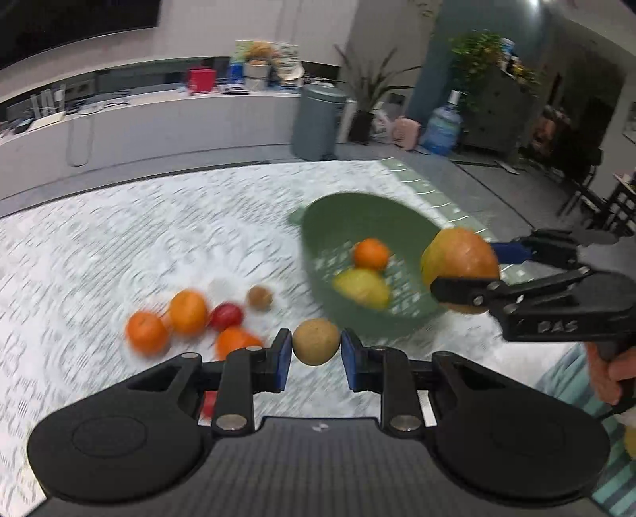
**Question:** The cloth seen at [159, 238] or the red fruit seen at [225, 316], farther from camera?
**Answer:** The cloth.

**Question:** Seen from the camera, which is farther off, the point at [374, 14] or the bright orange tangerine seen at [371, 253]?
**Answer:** The point at [374, 14].

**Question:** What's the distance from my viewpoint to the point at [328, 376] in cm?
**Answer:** 27.5cm.

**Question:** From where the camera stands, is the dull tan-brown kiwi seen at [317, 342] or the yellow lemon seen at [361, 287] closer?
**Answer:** The dull tan-brown kiwi.

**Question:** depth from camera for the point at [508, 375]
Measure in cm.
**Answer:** 31.1cm.

